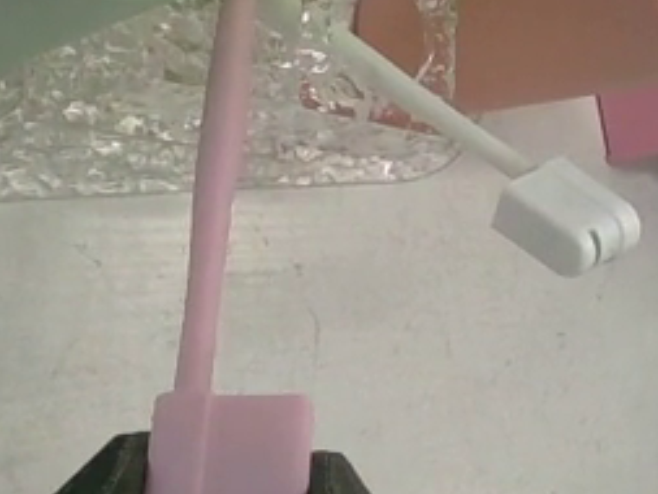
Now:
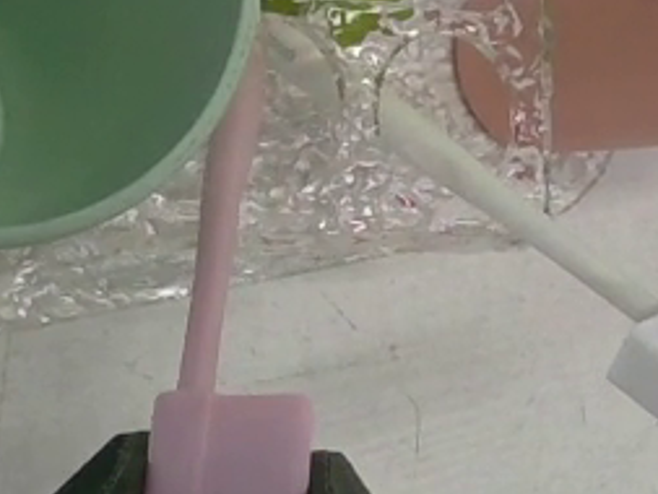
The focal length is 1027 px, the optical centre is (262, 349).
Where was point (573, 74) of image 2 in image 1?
[460, 33]
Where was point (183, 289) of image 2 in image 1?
[129, 188]
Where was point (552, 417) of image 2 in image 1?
[424, 345]
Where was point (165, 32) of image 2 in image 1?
out of view
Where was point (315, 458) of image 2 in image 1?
on the gripper
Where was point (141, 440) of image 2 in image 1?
on the gripper
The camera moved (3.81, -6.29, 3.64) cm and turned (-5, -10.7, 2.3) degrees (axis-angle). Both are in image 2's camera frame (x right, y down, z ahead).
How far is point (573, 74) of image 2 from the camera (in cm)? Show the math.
Match in image 1: (460, 33)
Lens distortion: small
With the camera's turn undone = (460, 33) rotated by (5, 10.7, -2.3) degrees = (663, -102)
Disparity in y = -102 - 74 = -176 px
Pixels from centre = -102 - 349 = -451 px
Depth = (focal length * move down - pixels from centre * move ahead) / disparity = (1027 * (-6.29) - (-451) * 3.64) / (-176) = (-6459.83 - (-1641.64)) / (-176) = -4818.19 / (-176) = 27.4 cm
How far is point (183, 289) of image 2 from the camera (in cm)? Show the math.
Match in image 1: (129, 188)
Lens distortion: small
With the camera's turn undone = (129, 188) rotated by (5, 10.7, -2.3) degrees = (313, 98)
Disparity in y = 98 - 289 = -191 px
Pixels from centre = 98 - 349 = -251 px
Depth = (focal length * move down - pixels from centre * move ahead) / disparity = (1027 * (-6.29) - (-251) * 3.64) / (-191) = (-6459.83 - (-913.64)) / (-191) = -5546.19 / (-191) = 29.0 cm
